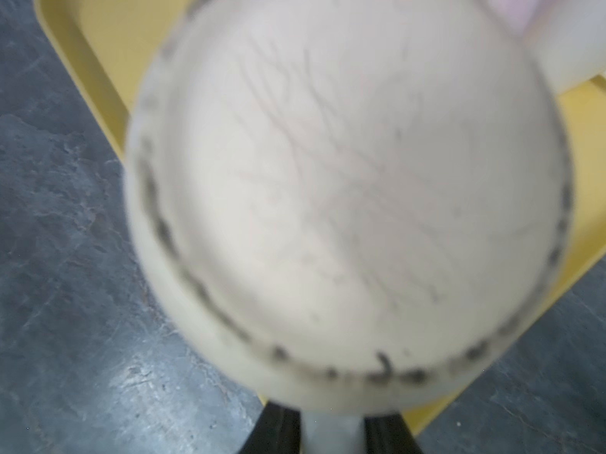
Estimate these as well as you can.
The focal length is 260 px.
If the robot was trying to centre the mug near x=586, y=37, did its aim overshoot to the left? Yes.
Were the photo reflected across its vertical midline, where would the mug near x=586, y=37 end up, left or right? Left.
